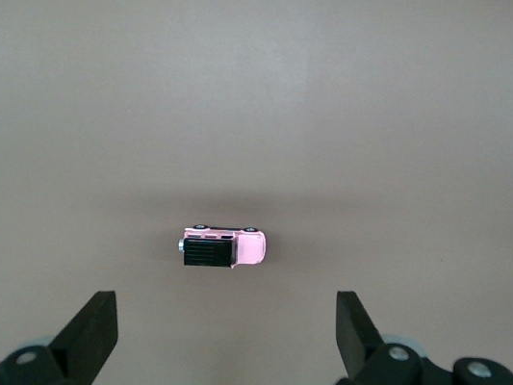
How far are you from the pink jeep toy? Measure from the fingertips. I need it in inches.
16 inches
